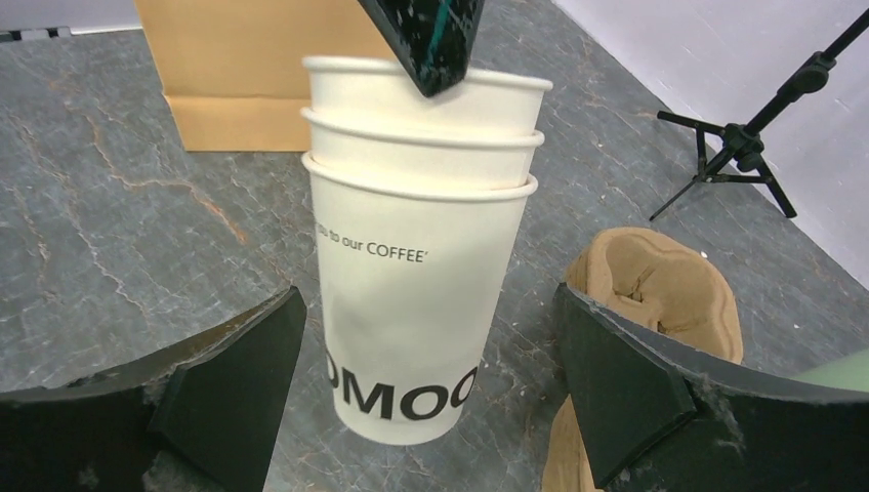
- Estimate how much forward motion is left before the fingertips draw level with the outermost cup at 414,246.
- Estimated 0.8 centimeters.
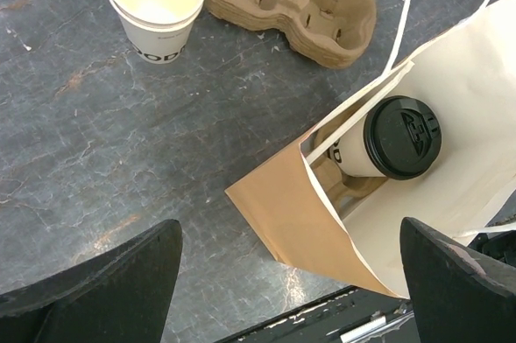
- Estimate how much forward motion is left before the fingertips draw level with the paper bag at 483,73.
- Estimated 19.8 centimeters.
